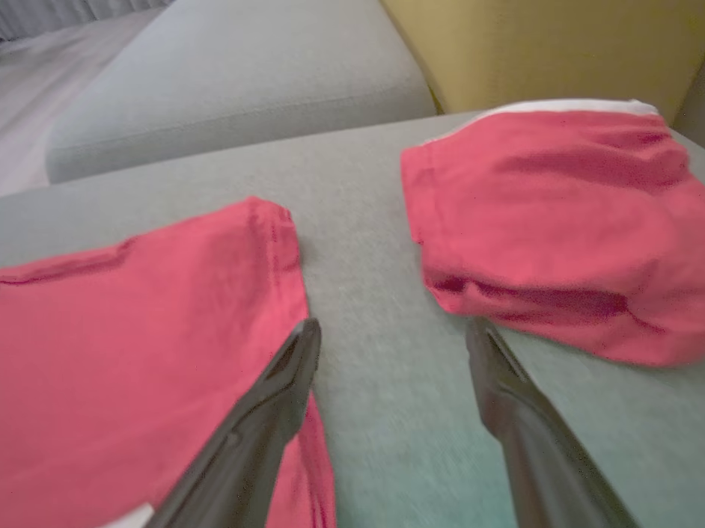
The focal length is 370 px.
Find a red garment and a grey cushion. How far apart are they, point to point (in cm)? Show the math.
Red garment: at (89, 354), depth ≈ 17.0 cm
Grey cushion: at (245, 72), depth ≈ 48.9 cm
Gap across the image ≈ 33.6 cm
Depth gap = 48.9 - 17.0 = 31.9 cm
Distance = sqrt(gap across the image^2 + depth gap^2) = sqrt(33.6^2 + 31.9^2) = 46.3 cm
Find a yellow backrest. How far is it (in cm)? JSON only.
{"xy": [504, 51], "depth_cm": 40.8}
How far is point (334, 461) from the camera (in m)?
0.14
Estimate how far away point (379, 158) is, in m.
0.28
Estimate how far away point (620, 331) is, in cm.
15.8
